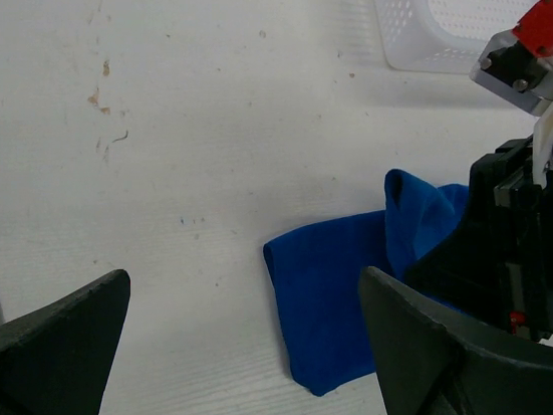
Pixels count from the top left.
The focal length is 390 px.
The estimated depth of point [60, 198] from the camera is 313 mm.
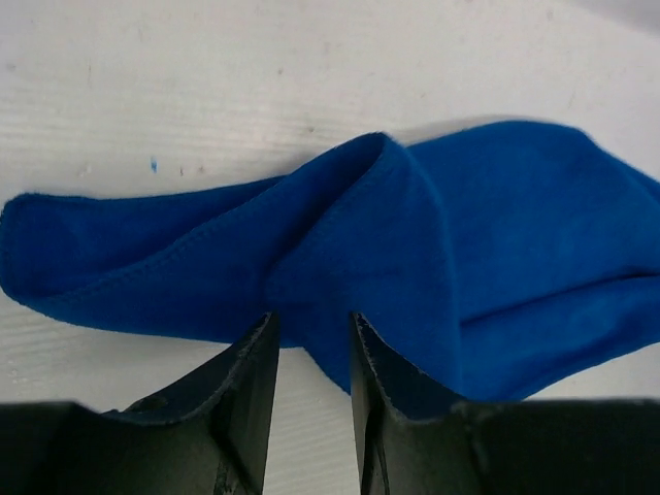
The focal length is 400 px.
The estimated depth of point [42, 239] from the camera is 148 mm.
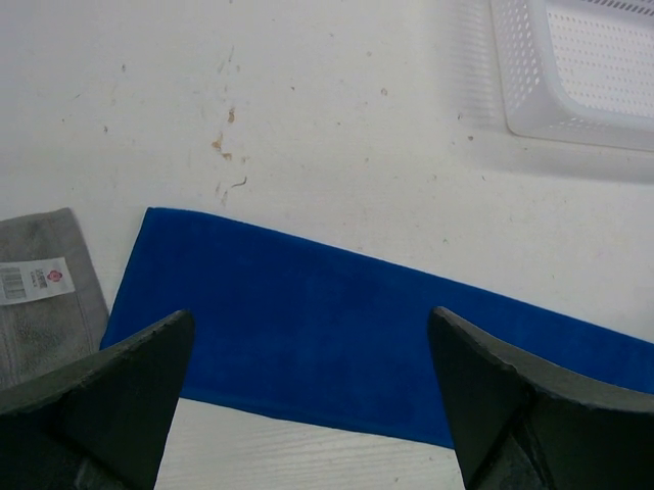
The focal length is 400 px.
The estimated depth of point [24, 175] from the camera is 313 mm.
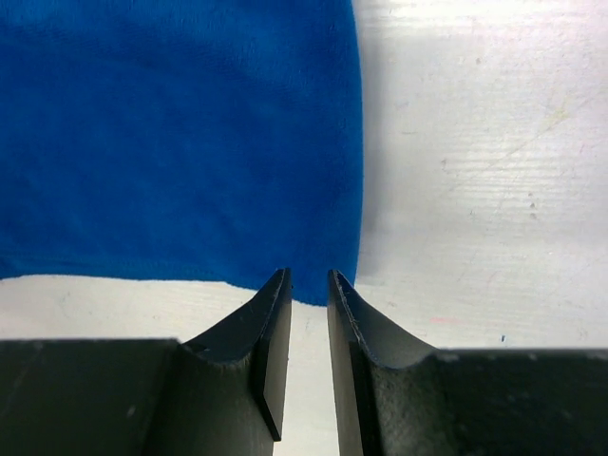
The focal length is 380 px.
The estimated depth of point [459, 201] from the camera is 175 mm.
